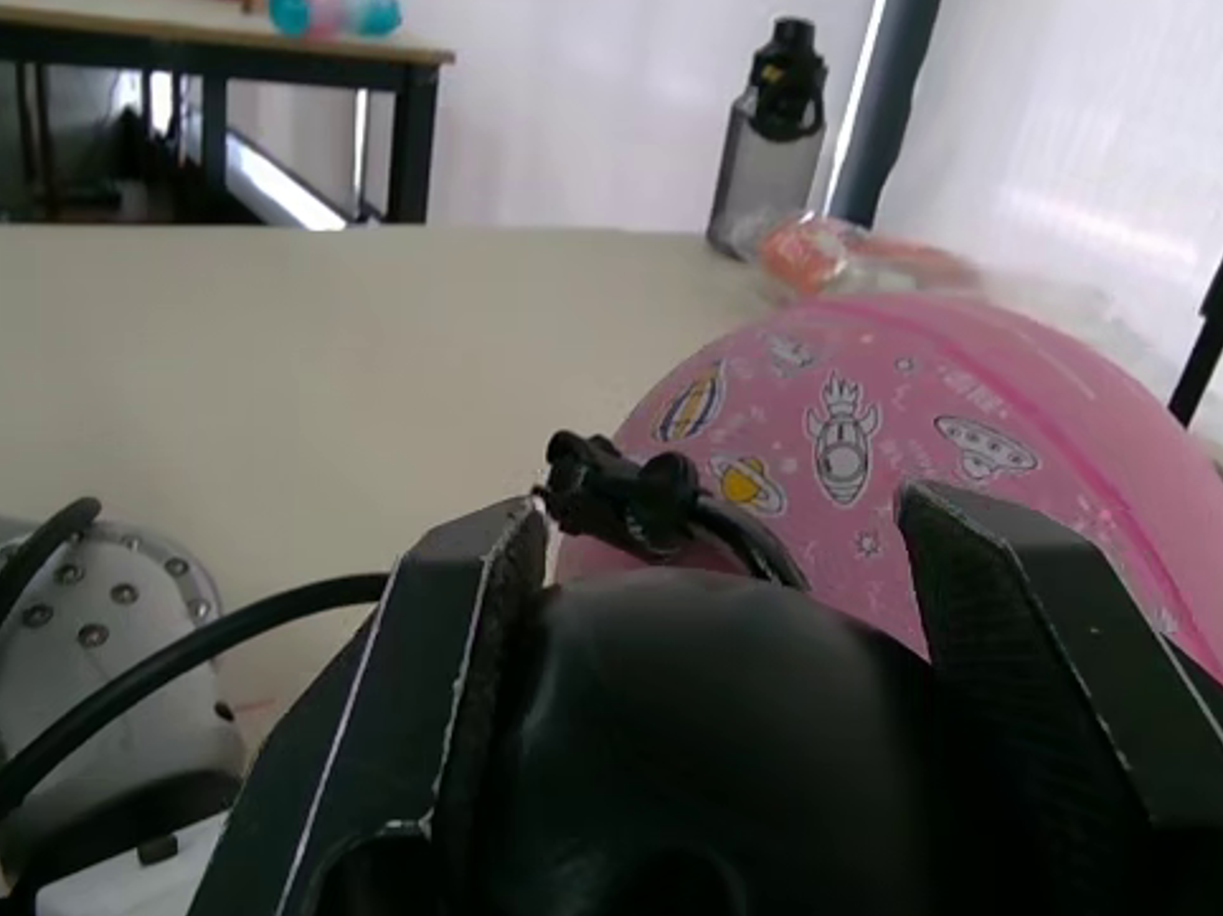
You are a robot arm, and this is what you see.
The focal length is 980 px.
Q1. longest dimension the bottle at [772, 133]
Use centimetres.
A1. 18.1

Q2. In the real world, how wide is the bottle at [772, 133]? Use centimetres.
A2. 8.2

